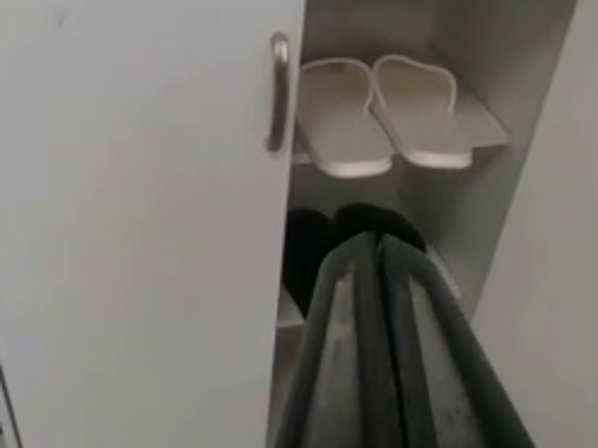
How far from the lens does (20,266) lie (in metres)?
0.418

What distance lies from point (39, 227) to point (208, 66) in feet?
0.395

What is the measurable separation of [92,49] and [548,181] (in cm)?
29.4

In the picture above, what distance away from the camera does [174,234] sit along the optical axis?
1.440 ft

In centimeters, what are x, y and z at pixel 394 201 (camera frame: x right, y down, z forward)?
(8.7, -2.0, 72.7)

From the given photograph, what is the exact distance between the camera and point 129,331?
47.2 cm

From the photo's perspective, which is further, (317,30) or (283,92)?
(317,30)

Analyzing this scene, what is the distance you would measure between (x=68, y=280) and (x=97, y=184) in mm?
64

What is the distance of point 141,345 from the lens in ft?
1.584

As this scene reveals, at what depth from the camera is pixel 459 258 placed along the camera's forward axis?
2.051 ft

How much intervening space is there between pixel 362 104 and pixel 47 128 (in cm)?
22.3

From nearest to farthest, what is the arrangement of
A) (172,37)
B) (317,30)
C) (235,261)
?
(172,37)
(235,261)
(317,30)

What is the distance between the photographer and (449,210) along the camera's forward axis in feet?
2.090

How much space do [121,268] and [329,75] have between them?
7.61 inches

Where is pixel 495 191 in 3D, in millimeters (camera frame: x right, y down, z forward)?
(140, -22, 564)

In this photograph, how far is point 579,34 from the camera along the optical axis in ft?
1.487

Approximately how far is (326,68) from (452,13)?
13.6 cm

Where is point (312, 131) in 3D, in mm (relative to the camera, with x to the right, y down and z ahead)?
(8, -57, 498)

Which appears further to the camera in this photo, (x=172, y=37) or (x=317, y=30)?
(x=317, y=30)

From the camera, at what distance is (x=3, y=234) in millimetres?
403

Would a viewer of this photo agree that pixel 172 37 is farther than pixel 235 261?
No

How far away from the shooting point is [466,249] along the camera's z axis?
0.611 meters

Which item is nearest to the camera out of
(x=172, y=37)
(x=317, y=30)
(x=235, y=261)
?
(x=172, y=37)
